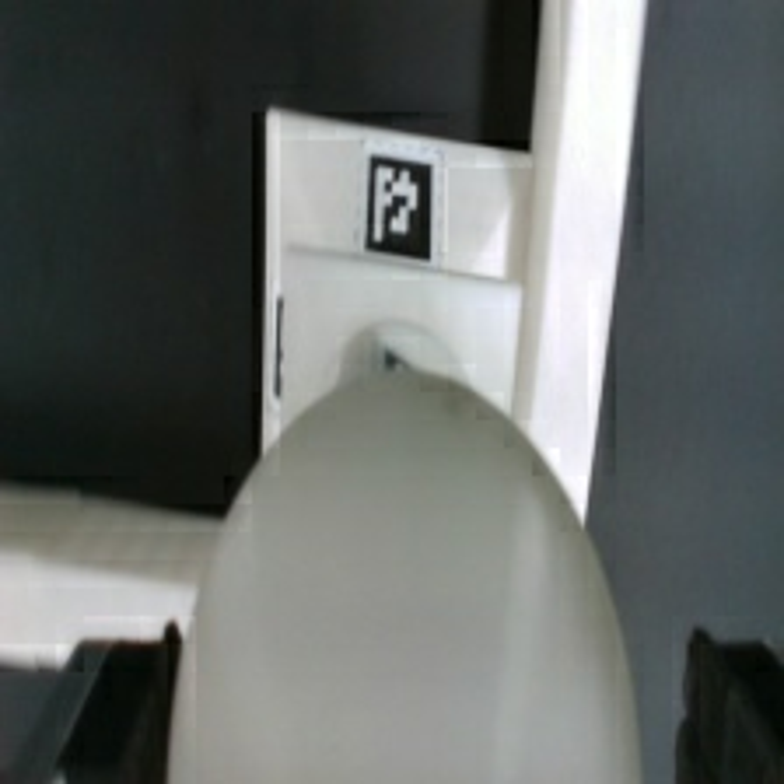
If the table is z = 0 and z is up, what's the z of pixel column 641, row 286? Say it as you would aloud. Zero inches
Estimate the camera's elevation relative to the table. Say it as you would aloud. Seven inches
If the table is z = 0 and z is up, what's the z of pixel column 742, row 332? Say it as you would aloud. Zero inches
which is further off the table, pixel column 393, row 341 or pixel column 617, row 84 Pixel column 393, row 341
